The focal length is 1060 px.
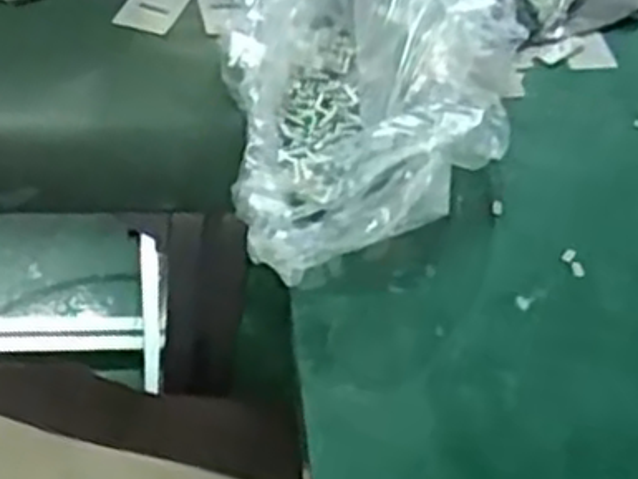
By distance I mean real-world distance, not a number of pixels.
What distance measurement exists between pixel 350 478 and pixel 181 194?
13.0 centimetres

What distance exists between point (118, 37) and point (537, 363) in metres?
0.22

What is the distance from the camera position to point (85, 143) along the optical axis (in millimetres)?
424

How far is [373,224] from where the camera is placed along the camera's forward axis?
0.39 meters

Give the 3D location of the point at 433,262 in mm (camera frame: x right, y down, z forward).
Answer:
(42, 9, 410)

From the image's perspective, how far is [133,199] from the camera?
0.41 metres

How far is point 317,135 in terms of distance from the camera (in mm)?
434

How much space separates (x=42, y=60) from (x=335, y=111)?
0.13 metres

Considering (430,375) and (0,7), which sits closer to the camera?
(430,375)

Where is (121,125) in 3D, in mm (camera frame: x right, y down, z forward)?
(-80, -47, 426)

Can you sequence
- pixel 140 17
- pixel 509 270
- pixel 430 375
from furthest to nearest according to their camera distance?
1. pixel 140 17
2. pixel 509 270
3. pixel 430 375

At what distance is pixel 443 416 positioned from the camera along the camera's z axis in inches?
14.33

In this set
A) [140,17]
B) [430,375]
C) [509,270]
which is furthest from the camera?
[140,17]

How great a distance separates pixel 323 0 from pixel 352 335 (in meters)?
0.16

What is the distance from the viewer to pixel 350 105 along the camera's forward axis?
44.5cm

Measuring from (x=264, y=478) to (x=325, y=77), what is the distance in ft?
0.66

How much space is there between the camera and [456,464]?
13.82 inches

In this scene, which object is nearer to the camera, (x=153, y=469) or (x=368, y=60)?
(x=368, y=60)

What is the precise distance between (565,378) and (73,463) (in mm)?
222

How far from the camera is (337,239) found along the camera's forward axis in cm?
38.3

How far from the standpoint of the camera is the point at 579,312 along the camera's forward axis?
15.93 inches

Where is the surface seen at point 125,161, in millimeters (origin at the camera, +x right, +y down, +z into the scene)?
(-77, -31, 419)

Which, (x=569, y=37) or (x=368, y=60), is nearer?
(x=368, y=60)
